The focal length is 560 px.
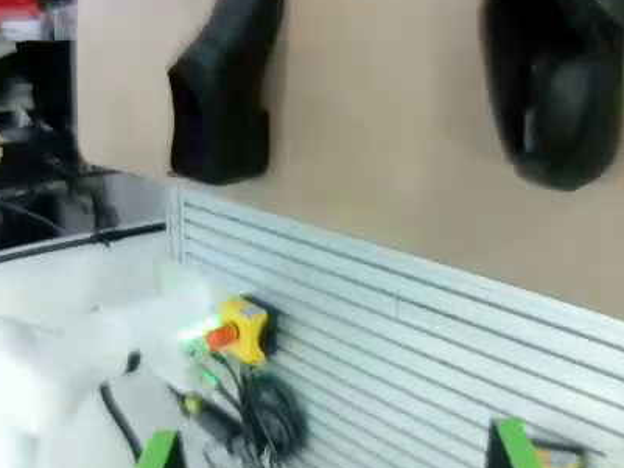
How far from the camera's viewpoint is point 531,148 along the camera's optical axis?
1.104 ft

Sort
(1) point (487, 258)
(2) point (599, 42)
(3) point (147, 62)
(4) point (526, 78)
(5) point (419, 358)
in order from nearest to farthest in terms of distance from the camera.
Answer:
(2) point (599, 42)
(4) point (526, 78)
(1) point (487, 258)
(5) point (419, 358)
(3) point (147, 62)

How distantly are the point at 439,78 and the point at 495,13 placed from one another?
13.6 centimetres

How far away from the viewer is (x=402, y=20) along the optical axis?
44.5 cm

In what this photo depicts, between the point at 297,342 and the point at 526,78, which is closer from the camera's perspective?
the point at 526,78

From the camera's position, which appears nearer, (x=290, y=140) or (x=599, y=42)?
(x=599, y=42)

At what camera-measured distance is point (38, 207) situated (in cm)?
348.2

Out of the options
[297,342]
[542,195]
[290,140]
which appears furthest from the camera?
[297,342]

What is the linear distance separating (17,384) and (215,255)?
391 mm

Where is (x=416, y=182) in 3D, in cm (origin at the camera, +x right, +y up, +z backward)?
(8.7, 4.4, -46.8)

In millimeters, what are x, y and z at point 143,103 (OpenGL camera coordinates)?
(-234, 184, -752)

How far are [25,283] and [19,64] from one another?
106.9 cm

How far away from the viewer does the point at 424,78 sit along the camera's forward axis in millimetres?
442

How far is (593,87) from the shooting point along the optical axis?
280 mm

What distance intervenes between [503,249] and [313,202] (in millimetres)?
204

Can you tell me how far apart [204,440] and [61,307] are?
0.415 m

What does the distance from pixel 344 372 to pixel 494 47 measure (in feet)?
1.828

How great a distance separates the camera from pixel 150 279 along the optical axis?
1.249 m

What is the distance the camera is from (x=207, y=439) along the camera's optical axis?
1.057 metres

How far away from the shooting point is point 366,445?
2.510 ft

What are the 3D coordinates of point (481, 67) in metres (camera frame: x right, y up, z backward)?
(0.128, 0.128, -0.404)

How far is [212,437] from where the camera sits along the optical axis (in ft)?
3.297

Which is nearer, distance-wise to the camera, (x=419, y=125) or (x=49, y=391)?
(x=419, y=125)
